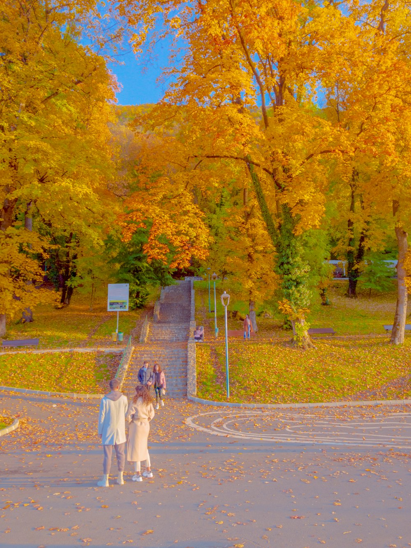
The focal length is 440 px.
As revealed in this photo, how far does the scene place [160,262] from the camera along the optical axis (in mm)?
37219

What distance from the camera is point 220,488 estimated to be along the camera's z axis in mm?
7074

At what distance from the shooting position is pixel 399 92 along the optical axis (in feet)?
66.0

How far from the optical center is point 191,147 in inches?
826

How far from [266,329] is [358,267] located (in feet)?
46.2

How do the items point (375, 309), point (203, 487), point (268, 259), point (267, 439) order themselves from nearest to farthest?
point (203, 487) → point (267, 439) → point (268, 259) → point (375, 309)

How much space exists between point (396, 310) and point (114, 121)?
2538 centimetres

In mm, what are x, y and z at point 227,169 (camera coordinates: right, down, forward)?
(1098, -5289, 22422)

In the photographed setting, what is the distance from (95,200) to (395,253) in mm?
32590

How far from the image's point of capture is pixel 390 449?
10.0 meters

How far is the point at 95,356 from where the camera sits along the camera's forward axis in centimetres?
2280

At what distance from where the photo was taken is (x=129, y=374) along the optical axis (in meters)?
20.9

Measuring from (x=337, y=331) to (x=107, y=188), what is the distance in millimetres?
20616

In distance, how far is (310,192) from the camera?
62.9 ft

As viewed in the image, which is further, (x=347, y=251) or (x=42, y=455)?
(x=347, y=251)

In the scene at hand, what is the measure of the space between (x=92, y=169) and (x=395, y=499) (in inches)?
910

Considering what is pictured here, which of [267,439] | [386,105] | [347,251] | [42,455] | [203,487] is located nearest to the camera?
[203,487]

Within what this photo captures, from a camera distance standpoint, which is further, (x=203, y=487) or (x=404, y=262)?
(x=404, y=262)

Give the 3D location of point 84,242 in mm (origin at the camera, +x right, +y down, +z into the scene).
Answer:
(-9385, -2445, 34062)

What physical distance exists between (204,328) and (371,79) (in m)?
20.1

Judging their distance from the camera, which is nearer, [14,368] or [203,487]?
[203,487]

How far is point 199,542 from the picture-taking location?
506cm

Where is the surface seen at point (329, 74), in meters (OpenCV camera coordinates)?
(5.20, -8.37, 18.52)
